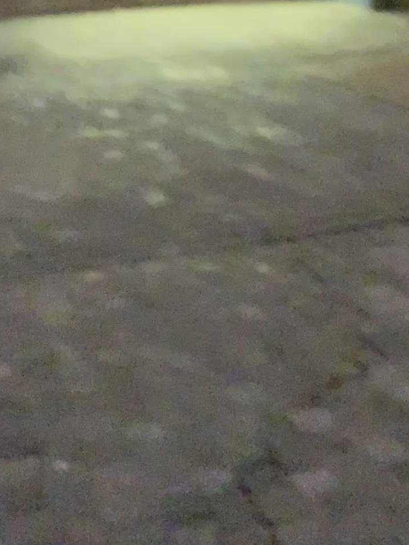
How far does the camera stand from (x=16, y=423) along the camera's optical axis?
2315mm

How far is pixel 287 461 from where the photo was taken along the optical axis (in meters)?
2.16

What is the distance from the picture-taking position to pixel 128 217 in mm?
3581

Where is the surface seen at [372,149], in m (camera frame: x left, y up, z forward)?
(-0.82, 0.60, 4.42)

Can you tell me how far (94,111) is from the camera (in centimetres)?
491

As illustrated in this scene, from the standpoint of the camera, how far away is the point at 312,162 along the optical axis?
424 cm

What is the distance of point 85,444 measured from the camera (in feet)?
7.32

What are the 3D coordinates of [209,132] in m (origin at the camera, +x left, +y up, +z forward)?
(-0.03, 0.70, 4.63)

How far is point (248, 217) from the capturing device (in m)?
3.60

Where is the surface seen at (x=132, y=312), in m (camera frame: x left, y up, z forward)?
(0.22, -0.12, 2.86)

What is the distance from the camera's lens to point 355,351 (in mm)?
2647

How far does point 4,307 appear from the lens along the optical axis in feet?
9.49

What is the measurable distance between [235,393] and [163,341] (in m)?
0.34
